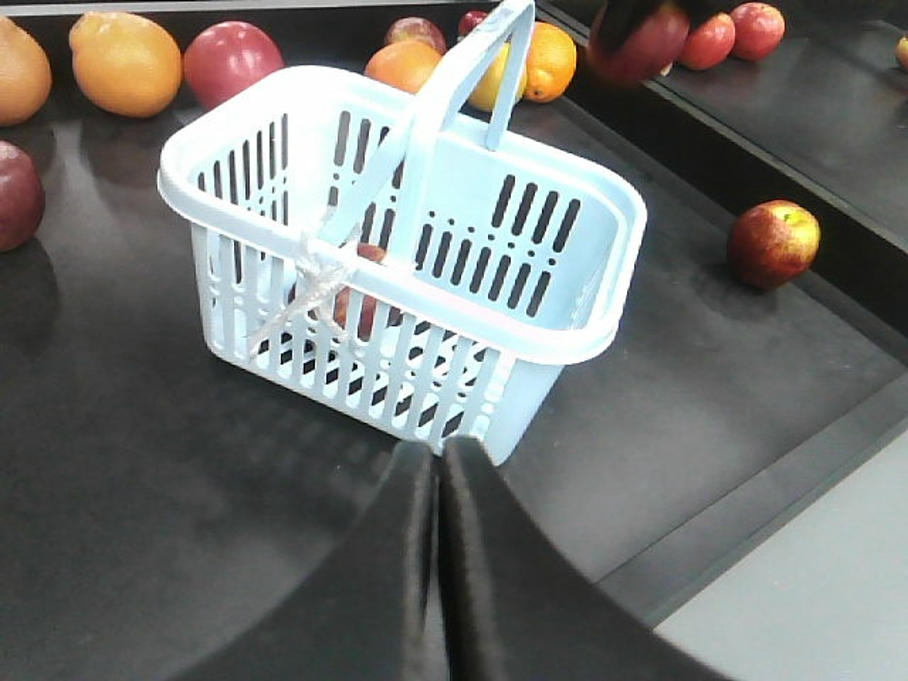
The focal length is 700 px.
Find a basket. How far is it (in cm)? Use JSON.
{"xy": [185, 158], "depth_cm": 40.4}
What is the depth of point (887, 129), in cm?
108.6
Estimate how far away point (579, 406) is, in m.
0.522
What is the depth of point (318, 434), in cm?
45.5
